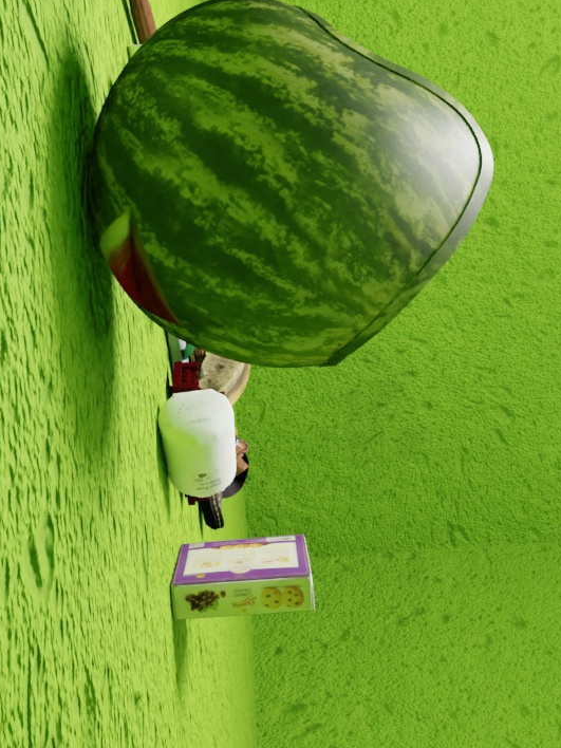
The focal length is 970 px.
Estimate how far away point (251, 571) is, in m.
1.020
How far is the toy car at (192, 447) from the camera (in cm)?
114.1
